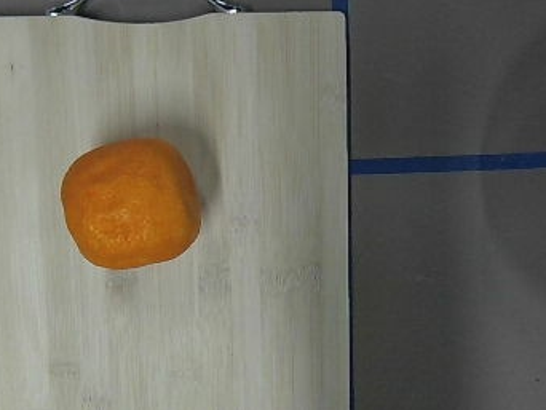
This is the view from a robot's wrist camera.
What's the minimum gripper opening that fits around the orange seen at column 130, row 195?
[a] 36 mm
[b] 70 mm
[b]

